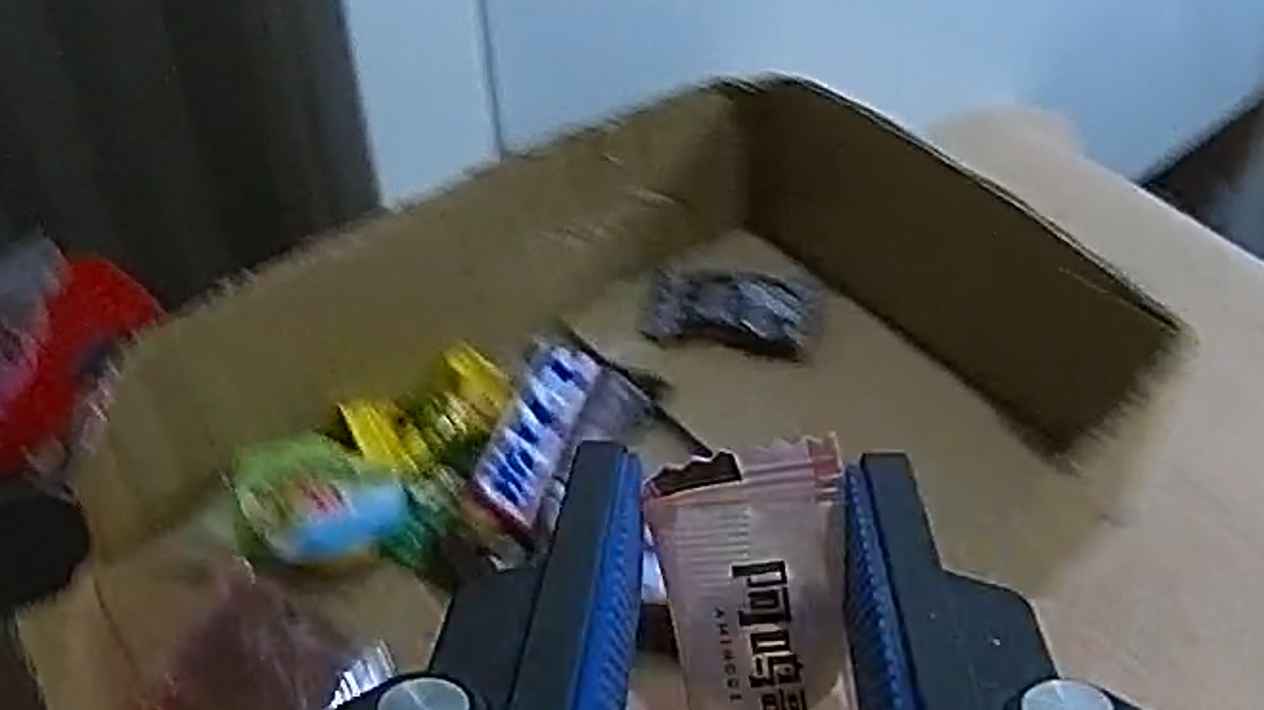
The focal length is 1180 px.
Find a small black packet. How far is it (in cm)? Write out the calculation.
Location: (732, 309)
Edges: (647, 301), (820, 321)
Apparent size = √((820 − 647)² + (321 − 301)²) = 174 px
True size ≈ 5.3 cm
Depth = focal length × true size / apparent size = 1180 × 5.3 / 174 = 35.9 cm
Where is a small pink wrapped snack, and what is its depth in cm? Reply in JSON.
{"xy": [770, 643], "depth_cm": 12.0}
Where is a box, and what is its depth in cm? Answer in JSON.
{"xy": [914, 203], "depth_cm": 33.7}
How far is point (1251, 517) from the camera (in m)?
0.30
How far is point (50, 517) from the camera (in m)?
0.13
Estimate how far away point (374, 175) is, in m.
0.30
